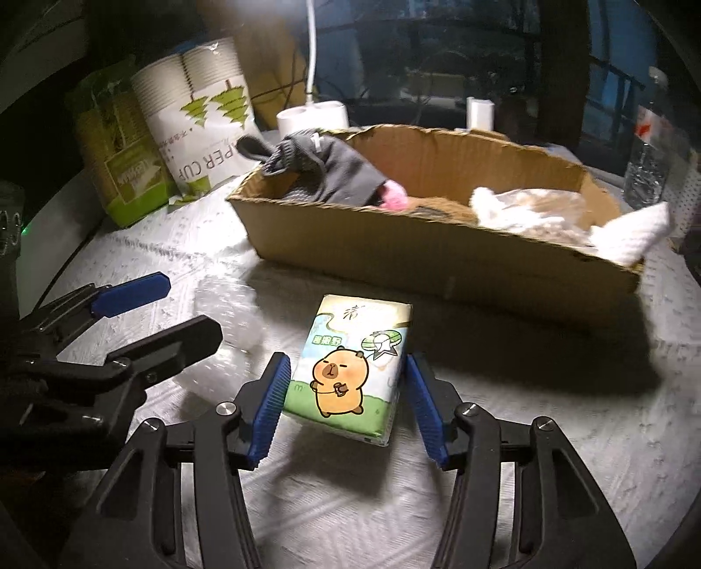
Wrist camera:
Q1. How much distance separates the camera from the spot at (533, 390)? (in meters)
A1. 0.114 m from the camera.

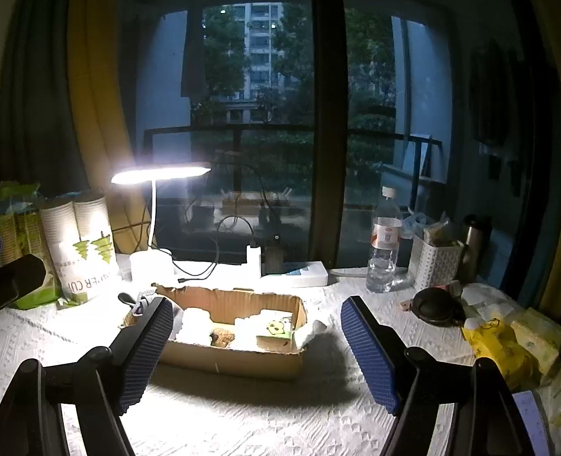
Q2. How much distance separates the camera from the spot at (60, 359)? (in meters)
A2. 0.275 m from the camera.

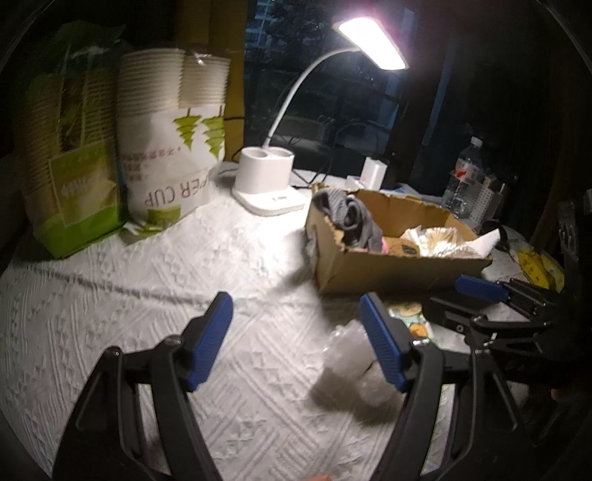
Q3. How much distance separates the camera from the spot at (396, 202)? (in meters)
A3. 0.303 m from the camera.

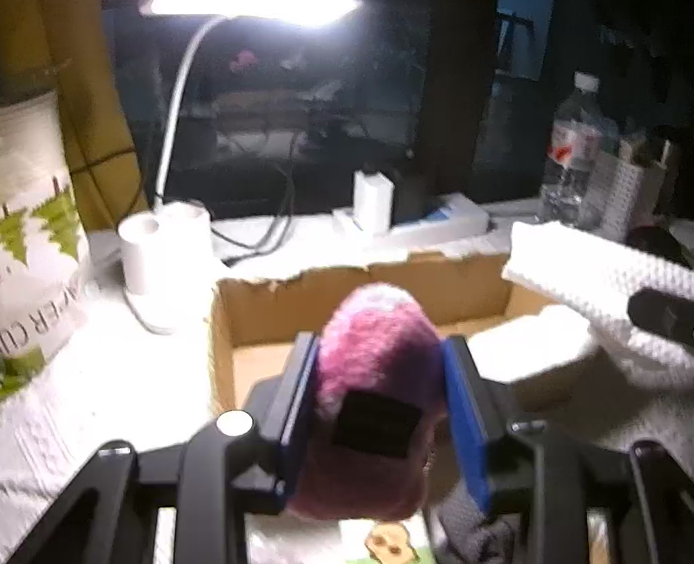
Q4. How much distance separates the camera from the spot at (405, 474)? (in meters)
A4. 0.109 m from the camera.

